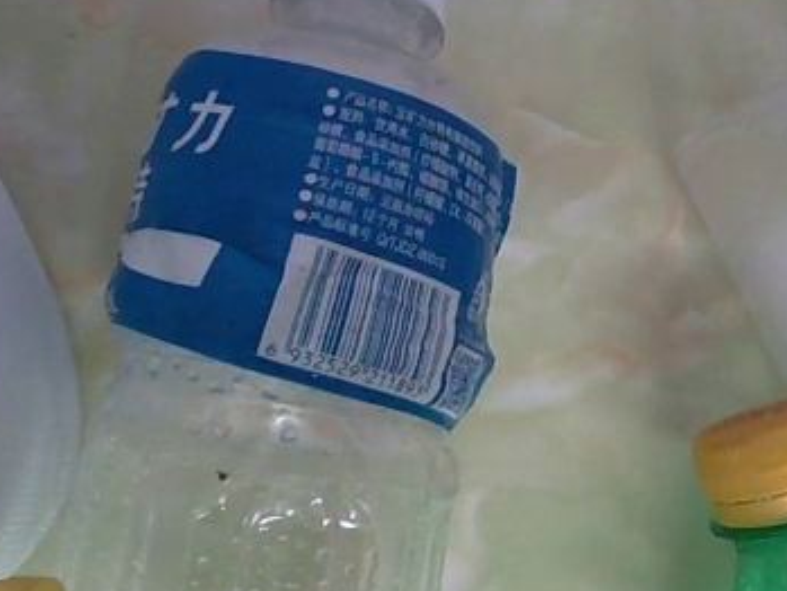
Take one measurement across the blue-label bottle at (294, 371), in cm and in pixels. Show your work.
Real span ≈ 5.7 cm
Endpoints: (115, 337), (472, 405)
Span in the image = √((472 - 115)² + (405 - 337)²) = 363 px
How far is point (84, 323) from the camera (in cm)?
17.6
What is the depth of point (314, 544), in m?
0.125
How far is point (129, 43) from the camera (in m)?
0.186
